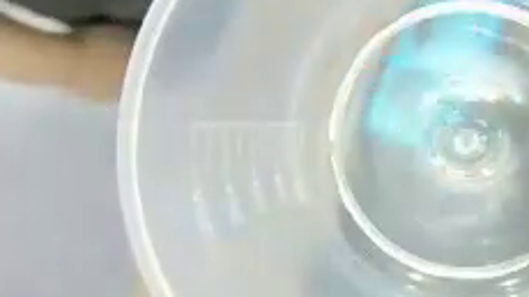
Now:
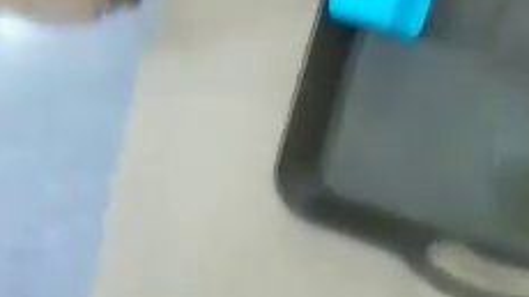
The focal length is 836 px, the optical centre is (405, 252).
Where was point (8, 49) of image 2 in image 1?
[27, 99]
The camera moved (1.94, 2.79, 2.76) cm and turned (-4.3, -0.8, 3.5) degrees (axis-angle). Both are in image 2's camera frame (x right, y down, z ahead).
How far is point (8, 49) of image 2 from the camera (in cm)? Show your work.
Same point in image 1: (27, 99)
Lens distortion: too large to triangulate
Depth ≈ 162.1 cm
